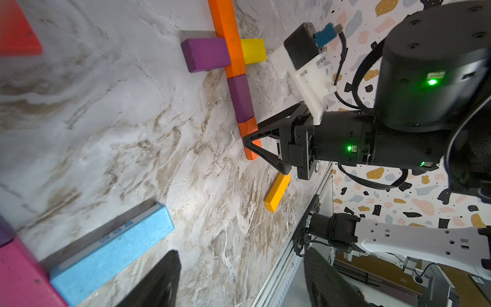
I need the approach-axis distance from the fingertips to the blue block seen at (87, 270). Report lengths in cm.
1.8 cm
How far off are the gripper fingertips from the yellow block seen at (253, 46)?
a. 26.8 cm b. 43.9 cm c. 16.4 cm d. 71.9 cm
a
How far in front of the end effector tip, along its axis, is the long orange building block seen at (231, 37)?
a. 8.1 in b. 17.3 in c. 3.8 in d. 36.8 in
a
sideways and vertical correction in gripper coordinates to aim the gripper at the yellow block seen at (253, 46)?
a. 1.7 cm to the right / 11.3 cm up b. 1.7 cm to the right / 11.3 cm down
a
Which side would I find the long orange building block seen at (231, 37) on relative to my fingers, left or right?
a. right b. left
b
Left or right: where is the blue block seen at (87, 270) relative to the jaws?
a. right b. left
b
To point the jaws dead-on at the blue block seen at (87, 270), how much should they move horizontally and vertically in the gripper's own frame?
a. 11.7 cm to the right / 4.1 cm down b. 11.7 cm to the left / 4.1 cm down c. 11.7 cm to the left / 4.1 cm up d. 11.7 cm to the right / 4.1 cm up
b
